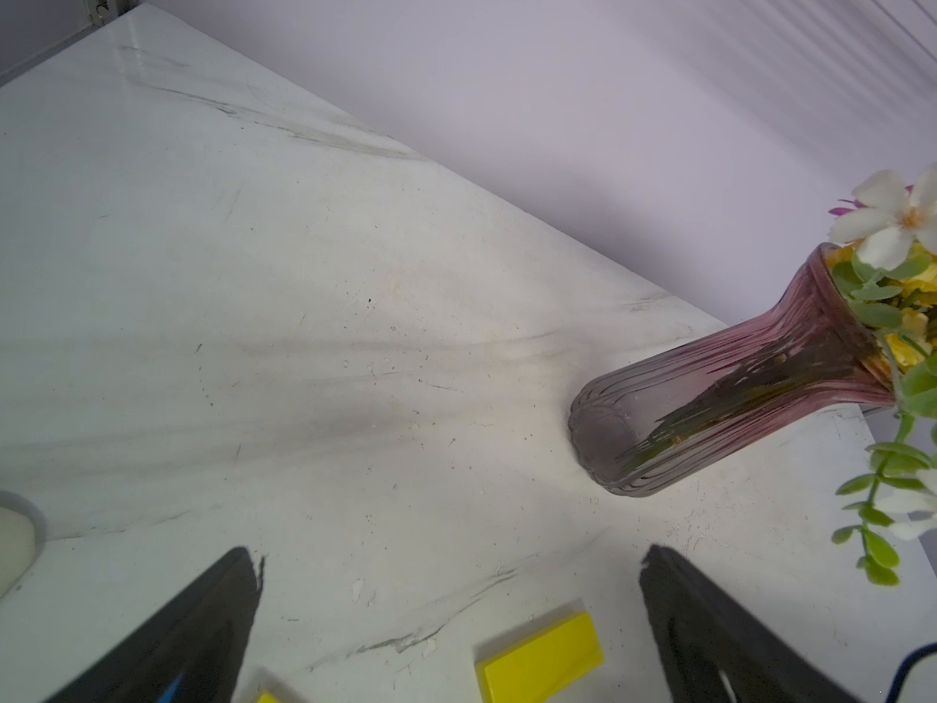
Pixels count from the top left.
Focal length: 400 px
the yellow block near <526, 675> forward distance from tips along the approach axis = 7.7 cm
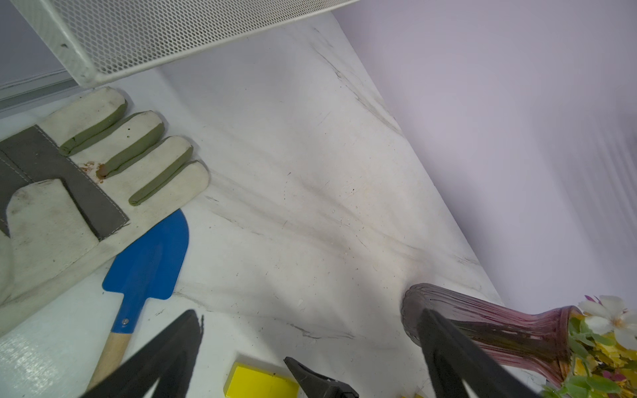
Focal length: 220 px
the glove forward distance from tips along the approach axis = 15.4 cm
